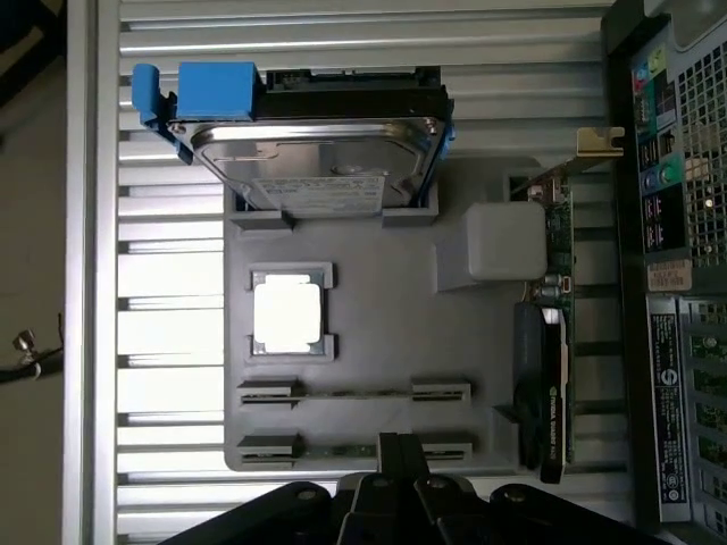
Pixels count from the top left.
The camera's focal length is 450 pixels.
The slatted metal table at column 172, row 376 nearer to the lens than the surface at column 429, row 489?

No

Camera-to-grey plastic holder tray at column 374, row 329 range? Roughly is fine.

It's roughly 0.30 m from the lens.

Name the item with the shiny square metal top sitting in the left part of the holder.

A computer processor (CPU).

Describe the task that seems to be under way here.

Assembling or disassembling a desktop computer.

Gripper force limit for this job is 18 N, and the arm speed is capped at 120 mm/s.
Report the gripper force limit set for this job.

18 N

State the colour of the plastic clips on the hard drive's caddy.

The plastic clips are blue.

How far does the camera sit from the surface at column 189, row 68? Roughly is fine.

Looks like 0.15 m.

